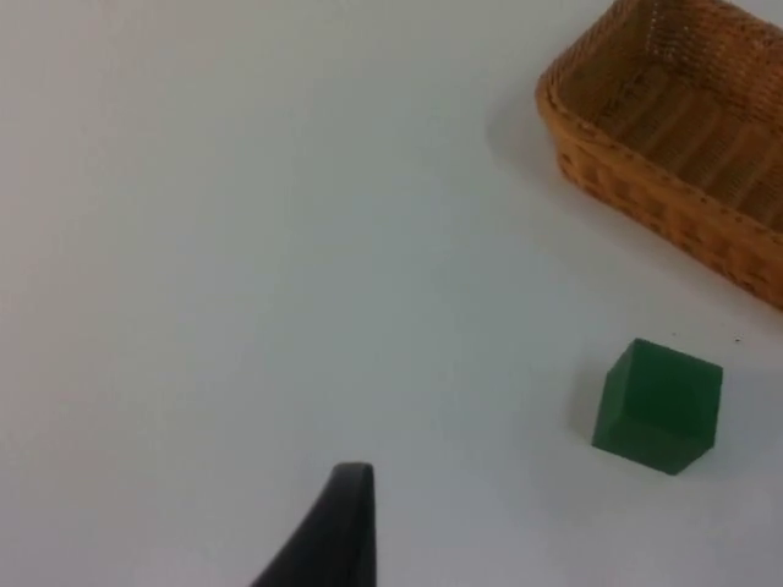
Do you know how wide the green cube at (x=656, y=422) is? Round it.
Around 6 cm across.
